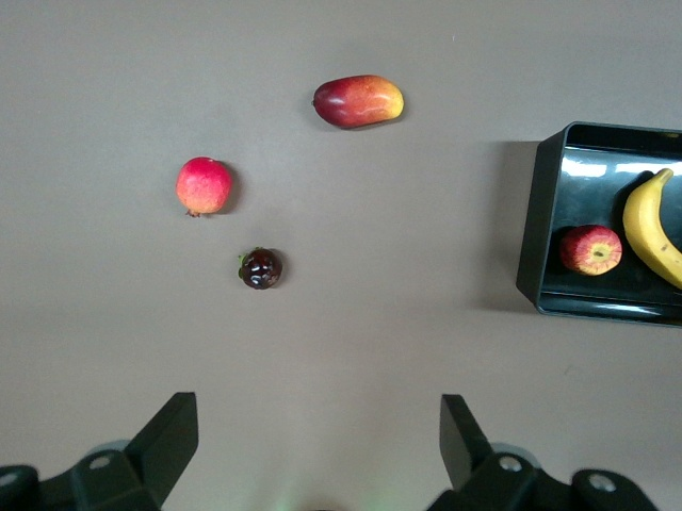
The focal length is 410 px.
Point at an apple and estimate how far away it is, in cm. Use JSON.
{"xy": [590, 249], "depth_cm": 55.2}
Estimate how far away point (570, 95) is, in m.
0.582
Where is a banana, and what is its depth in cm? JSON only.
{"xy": [652, 224], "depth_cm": 57.0}
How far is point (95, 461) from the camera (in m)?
0.103
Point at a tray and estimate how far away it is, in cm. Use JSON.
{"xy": [549, 229], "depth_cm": 51.0}
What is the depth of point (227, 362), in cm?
67.2
